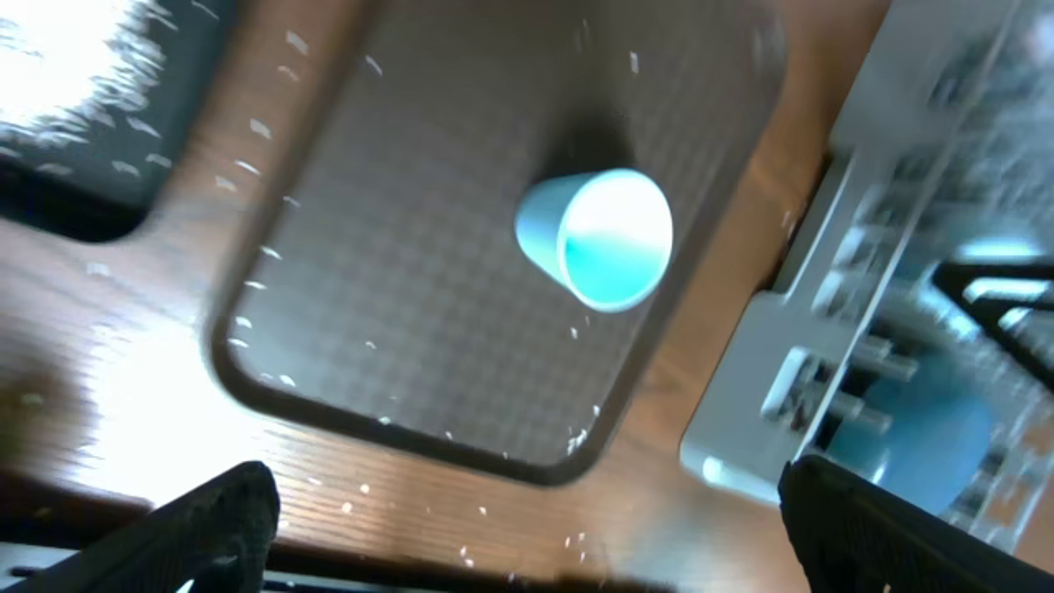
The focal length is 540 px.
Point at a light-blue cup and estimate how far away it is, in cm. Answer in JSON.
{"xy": [595, 221], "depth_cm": 33.9}
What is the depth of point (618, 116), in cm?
38.1
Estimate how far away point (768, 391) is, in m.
0.438
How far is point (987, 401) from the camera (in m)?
0.511
